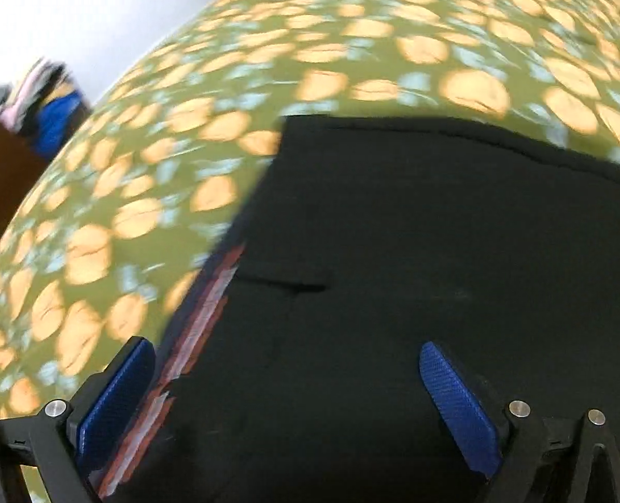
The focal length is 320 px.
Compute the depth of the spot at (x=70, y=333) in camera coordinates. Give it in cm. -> 16.0
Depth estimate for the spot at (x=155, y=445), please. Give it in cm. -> 11.4
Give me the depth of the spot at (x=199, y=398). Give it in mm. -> 123
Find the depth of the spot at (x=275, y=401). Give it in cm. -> 11.6
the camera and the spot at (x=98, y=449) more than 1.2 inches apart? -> yes
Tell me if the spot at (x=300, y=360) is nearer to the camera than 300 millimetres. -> yes
